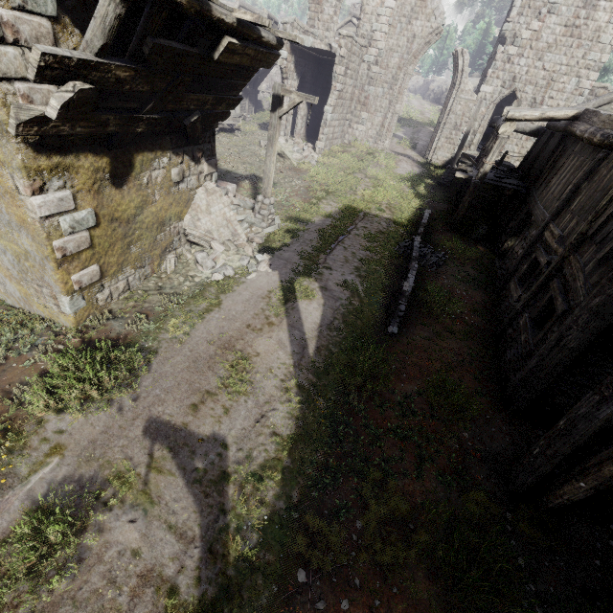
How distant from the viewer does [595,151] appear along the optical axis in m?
8.94

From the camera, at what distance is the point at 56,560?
4.00 metres

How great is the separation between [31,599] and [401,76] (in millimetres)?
28711

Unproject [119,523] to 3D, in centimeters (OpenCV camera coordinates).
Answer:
(-271, 314, 443)

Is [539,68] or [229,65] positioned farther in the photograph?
[539,68]

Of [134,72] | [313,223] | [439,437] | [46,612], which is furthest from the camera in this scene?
[313,223]

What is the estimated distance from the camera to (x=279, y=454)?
5.56 metres

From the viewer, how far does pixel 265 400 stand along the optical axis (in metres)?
6.33

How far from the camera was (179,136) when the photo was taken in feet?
27.0

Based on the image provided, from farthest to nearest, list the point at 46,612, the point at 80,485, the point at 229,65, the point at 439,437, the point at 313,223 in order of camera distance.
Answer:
the point at 313,223 > the point at 229,65 > the point at 439,437 > the point at 80,485 > the point at 46,612

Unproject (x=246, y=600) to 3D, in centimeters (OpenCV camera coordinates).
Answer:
(-80, 390, 407)

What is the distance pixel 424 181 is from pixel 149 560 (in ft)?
72.8

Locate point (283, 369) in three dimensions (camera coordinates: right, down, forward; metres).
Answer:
(-0.54, 1.44, 7.02)

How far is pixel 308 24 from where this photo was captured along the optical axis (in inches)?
871

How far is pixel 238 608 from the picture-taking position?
400 centimetres

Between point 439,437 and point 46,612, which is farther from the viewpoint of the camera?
point 439,437

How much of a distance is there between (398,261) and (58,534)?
1144cm

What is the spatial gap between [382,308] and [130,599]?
8.14 m

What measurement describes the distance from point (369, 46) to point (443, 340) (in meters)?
22.9

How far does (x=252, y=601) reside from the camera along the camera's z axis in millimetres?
4078

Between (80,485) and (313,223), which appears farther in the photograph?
(313,223)

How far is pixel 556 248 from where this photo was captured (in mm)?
8391

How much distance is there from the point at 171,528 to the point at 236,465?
3.97 feet
